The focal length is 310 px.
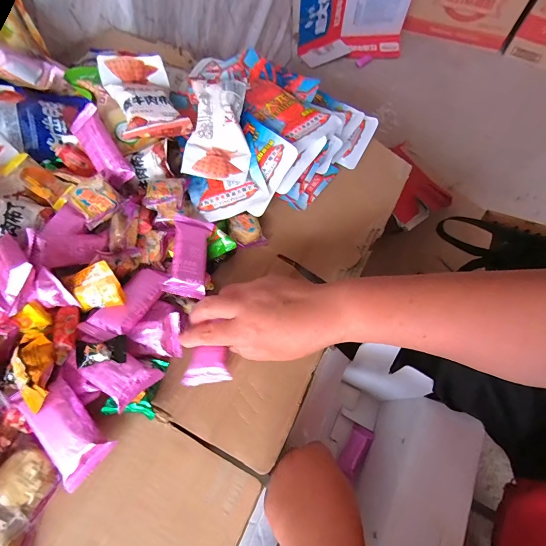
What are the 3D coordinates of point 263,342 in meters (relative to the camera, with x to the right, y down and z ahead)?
(-0.009, 0.066, 0.291)

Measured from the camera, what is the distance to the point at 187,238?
346mm

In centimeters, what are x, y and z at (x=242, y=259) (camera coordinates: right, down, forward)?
(-3.8, -1.7, 39.6)

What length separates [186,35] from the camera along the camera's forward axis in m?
0.773

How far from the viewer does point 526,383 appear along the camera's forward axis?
290mm

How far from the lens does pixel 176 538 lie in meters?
0.281

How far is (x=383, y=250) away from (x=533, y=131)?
1.057 m

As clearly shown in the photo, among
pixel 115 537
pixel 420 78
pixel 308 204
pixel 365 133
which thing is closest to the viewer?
pixel 115 537

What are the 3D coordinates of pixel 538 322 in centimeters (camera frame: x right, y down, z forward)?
(22.8, 4.3, 25.8)

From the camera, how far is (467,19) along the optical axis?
1.295 metres

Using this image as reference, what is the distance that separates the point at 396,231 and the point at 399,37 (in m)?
1.033

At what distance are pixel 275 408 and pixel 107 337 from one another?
0.190 meters

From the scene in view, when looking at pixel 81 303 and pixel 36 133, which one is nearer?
pixel 81 303

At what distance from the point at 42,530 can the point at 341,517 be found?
9.93 inches

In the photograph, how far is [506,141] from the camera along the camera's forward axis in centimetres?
135.7

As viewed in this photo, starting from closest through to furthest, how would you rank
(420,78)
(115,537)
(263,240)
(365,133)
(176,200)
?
(115,537), (176,200), (263,240), (365,133), (420,78)

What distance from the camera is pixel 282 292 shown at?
0.299 metres

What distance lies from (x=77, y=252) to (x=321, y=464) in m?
0.329

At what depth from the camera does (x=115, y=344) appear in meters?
0.285

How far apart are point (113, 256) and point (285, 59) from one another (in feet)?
4.312

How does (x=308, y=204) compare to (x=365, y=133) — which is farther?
(x=365, y=133)

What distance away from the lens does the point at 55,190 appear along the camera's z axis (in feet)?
1.139
